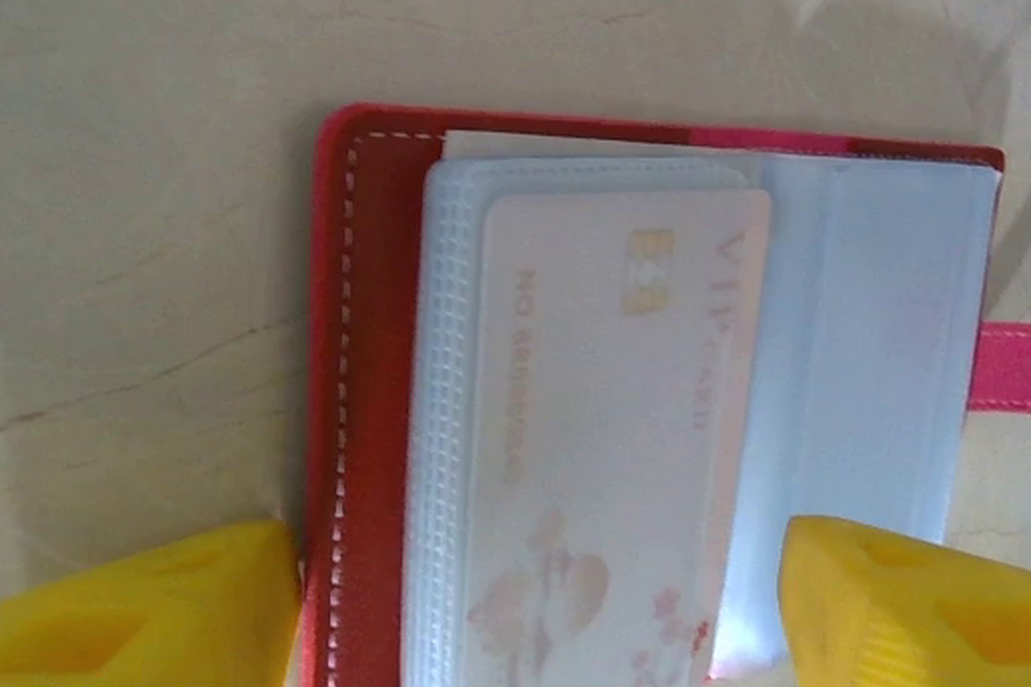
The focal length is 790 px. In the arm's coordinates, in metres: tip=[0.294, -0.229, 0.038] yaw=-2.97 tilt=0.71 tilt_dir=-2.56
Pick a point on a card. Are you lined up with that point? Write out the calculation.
Card: pixel (615, 331)
Where the gripper would land if lowered straight down: (511, 542)
Offset right in the picture ~ 0.015 m
Offset up in the picture ~ 0.025 m
Picture right, in the arm's axes = (cos(yaw), sin(yaw)) = (cos(-2.97), sin(-2.97)) = (-0.985, -0.171)
Picture up, in the arm's axes = (-sin(yaw), cos(yaw)) = (0.171, -0.985)
Move = offset right * picture right + offset up * picture up = 0.015 * (-0.985, -0.171) + 0.025 * (0.171, -0.985) = (-0.010, -0.027) m
Target = tip + move = (0.294, -0.229) + (-0.010, -0.027) = (0.284, -0.256) m
Length of the move = sqrt((-0.010)**2 + (-0.027)**2) = 0.029 m
Lined up (within 0.02 m)? 0.029 >= 0.02, so no
